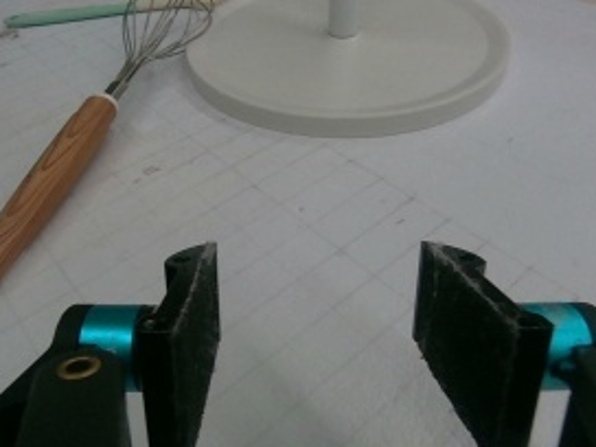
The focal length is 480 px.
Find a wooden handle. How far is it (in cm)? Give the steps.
Location: (55, 174)
Endpoints: (22, 181), (57, 206)
Apparent span = sqrt((57 - 22)^2 + (206 - 181)^2) = 43 px
True span: about 1.9 cm
Depth = focal length * true span / apparent span = 480 * 1.9 / 43 = 21.2 cm
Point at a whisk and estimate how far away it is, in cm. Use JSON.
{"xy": [158, 31], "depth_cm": 36.0}
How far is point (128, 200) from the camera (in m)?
0.232
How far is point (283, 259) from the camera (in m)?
0.200
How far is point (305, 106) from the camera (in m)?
0.259
